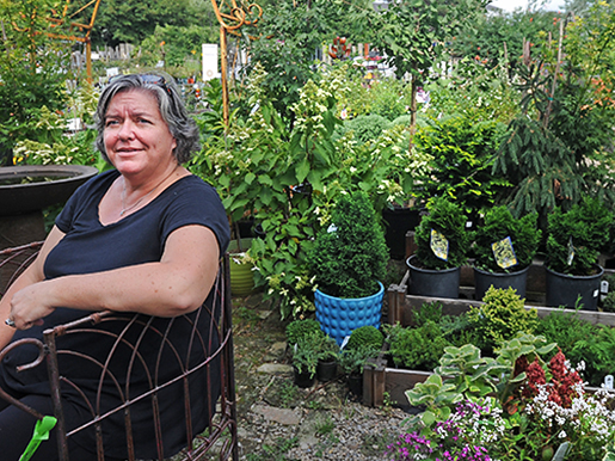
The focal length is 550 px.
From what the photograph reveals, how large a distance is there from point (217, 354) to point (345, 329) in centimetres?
142

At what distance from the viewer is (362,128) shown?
22.0 ft

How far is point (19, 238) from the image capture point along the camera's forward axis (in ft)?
10.8

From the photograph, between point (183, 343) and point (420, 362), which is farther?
point (420, 362)

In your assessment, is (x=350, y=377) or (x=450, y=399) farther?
(x=350, y=377)

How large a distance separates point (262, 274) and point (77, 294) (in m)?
2.00

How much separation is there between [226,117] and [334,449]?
241cm

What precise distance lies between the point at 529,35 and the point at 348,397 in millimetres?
10340

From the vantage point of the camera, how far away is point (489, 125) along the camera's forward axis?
160 inches

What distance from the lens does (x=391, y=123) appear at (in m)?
6.90

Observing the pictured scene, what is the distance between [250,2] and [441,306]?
10.0ft

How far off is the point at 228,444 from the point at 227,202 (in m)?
1.67

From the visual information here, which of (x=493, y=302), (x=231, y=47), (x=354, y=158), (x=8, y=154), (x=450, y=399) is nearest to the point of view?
(x=450, y=399)

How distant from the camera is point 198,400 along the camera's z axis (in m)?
1.63

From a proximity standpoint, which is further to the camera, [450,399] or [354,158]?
[354,158]

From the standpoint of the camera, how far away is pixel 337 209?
3.01 m

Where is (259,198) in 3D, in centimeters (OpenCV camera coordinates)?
(-29, -20, 338)

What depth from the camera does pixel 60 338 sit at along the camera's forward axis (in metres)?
1.53

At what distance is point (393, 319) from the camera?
121 inches

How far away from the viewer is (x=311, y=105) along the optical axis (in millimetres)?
3088

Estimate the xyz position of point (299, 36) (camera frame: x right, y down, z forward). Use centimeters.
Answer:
(-6, -140, 390)

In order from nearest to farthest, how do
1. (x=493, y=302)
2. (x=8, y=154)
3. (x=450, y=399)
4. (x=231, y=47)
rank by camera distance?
(x=450, y=399) < (x=493, y=302) < (x=8, y=154) < (x=231, y=47)

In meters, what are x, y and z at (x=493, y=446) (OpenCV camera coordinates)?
(0.53, 0.61, 1.55)
